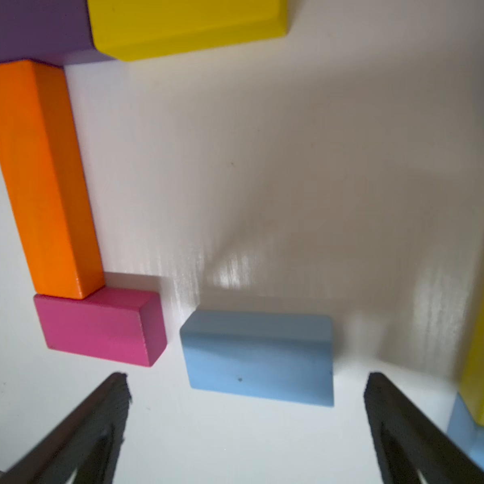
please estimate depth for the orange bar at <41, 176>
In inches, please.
4.3 inches.
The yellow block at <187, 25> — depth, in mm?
81 millimetres.
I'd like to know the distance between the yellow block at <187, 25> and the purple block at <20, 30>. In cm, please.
6.5 centimetres.
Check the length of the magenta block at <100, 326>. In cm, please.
6.3 centimetres.
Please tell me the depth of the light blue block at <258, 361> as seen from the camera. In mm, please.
104 millimetres.
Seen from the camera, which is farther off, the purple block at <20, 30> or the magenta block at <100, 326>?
The magenta block.
